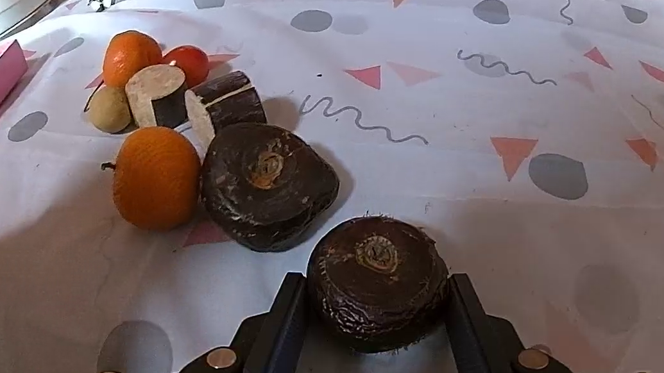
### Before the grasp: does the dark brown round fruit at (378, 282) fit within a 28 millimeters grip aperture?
no

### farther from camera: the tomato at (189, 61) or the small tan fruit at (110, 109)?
the tomato

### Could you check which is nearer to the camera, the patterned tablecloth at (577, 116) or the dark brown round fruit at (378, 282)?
the dark brown round fruit

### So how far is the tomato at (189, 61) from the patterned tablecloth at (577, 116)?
8.8 inches

